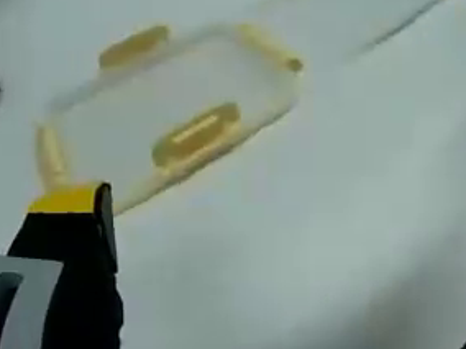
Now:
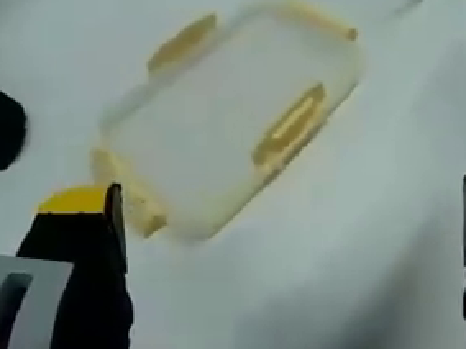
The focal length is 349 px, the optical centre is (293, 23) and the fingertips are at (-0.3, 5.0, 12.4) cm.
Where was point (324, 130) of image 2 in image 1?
[238, 149]
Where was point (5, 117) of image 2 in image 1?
out of view
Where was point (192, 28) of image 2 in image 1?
[141, 36]
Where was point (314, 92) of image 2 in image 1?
[221, 110]
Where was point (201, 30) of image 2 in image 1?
[150, 39]
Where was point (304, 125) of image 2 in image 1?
[211, 138]
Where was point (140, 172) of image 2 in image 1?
[67, 150]
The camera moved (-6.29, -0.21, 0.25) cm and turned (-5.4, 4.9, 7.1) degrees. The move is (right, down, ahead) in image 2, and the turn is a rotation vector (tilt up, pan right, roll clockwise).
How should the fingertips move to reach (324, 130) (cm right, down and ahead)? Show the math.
Same point in image 1: (238, 149)
Lens distortion: small
Without the rotation = (238, 149) rotated by (5.4, -4.9, -7.1) degrees = (223, 122)
Shift in x = 223 − 324 = -101 px
Pixels from centre = 223 − 293 = -70 px
Depth = (focal length × move right − pixels from centre × move ahead) ÷ shift = (349 × (-6.29) − (-70) × 0.25) ÷ (-101) = (-2195.21 − (-17.5)) ÷ (-101) = -2177.71 ÷ (-101) = 21.6 cm
Right of the camera ≈ 2.0 cm
Down from the camera ≈ 6.9 cm
Offset = (right, down, depth) − fingertips = (2.0, 6.9, 21.6) − (-0.3, 5.0, 12.4) = (2.3, 1.9, 9.2) cm
Between the fingers? no
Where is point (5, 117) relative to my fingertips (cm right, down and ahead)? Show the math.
Same point in image 1: out of view, so can't triangulate
Estimated depth ≈ 18.5 cm
Right of the camera ≈ -21.2 cm
Down from the camera ≈ 6.9 cm
Offset = (right, down, depth) − fingertips = (-21.2, 6.9, 18.5) − (-0.3, 5.0, 12.4) = (-20.9, 1.9, 6.1) cm
Between the fingers? no
